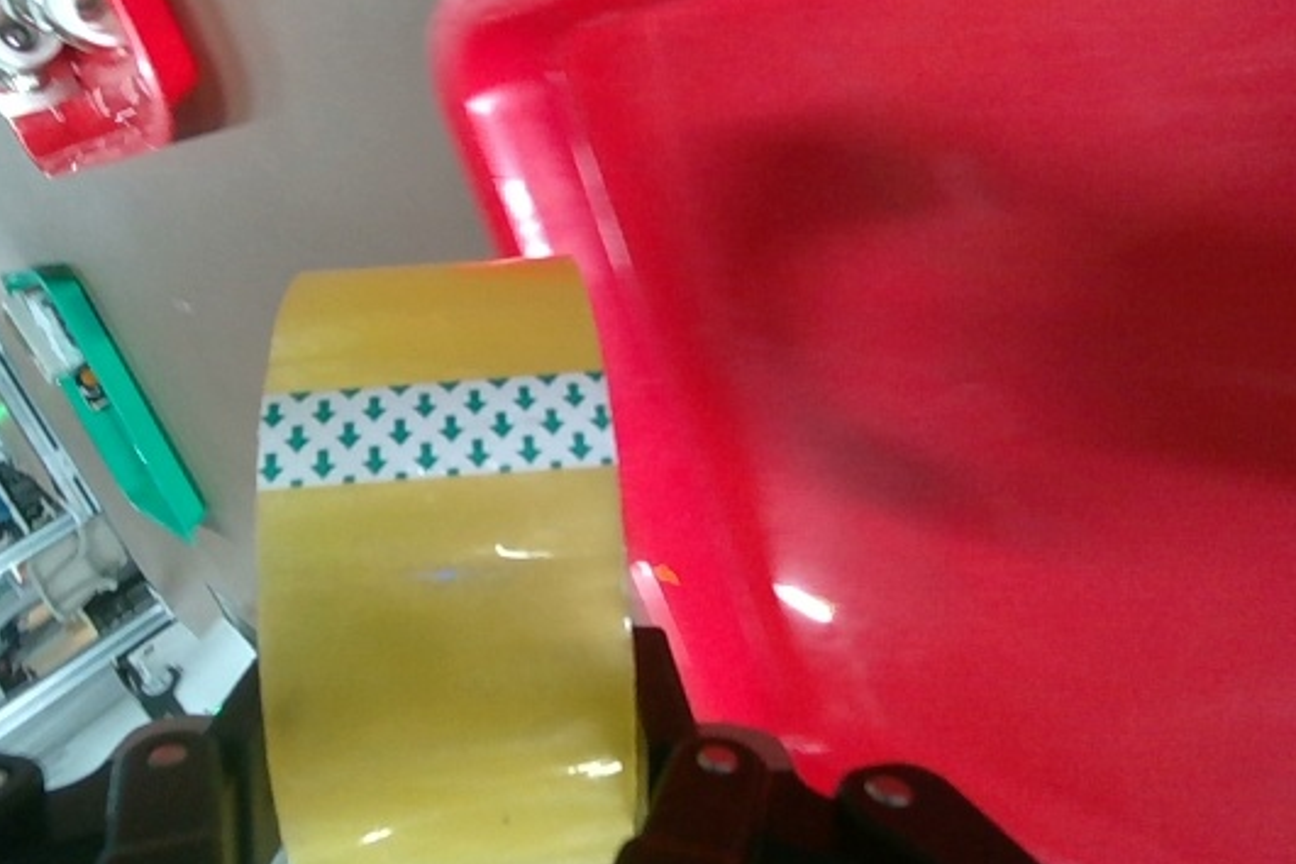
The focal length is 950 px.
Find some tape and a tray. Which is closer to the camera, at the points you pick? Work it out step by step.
Tape: at (440, 596), depth ≈ 12.8 cm
Tray: at (975, 230), depth ≈ 21.0 cm
Compare the depths: 12.8 < 21.0
Closer: tape
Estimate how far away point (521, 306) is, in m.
0.145
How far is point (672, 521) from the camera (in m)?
0.330
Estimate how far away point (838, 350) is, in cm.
25.6
